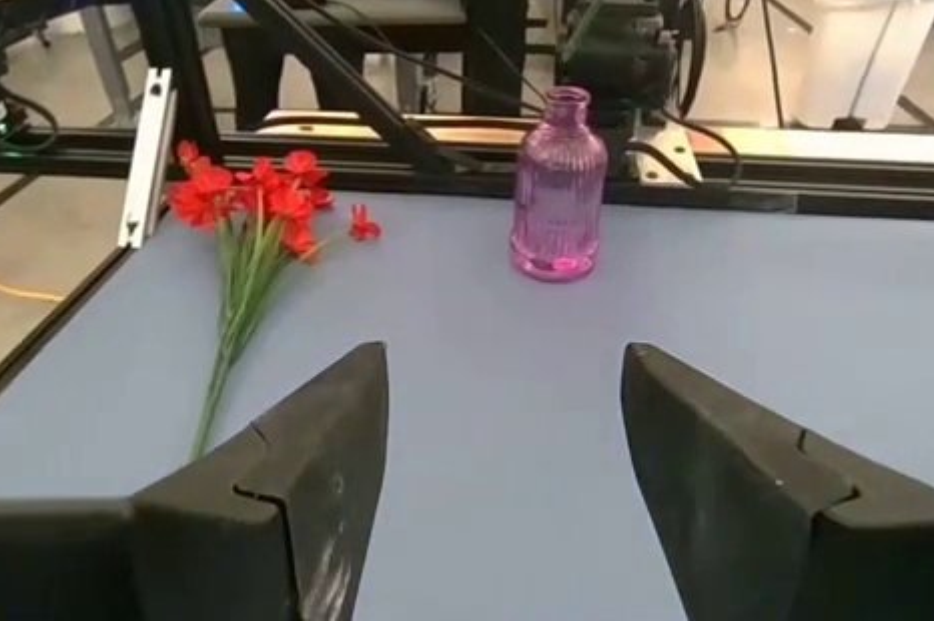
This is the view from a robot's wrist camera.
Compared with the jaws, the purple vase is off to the right.
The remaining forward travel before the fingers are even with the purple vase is 322 mm.
